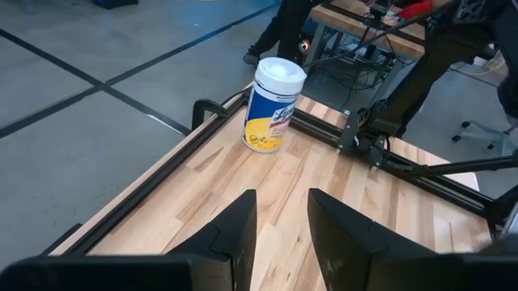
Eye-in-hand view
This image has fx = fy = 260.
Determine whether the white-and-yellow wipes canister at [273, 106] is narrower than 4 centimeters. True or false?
false

